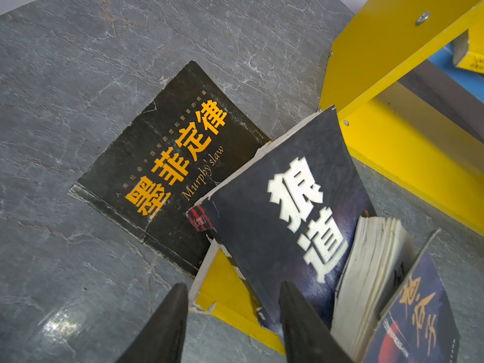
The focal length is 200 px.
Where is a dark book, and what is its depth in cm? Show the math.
Position in the image: (191, 139)
Edge pixels: (131, 233), (224, 94)
Apparent span = sqrt((224 - 131)**2 + (233 - 94)**2) = 167 px
Real span ~ 14.6 cm
Depth = focal length * real span / apparent span = 200 * 14.6 / 167 = 17.5 cm
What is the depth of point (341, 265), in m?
0.18
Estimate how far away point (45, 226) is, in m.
0.17
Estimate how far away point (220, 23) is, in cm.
29.9
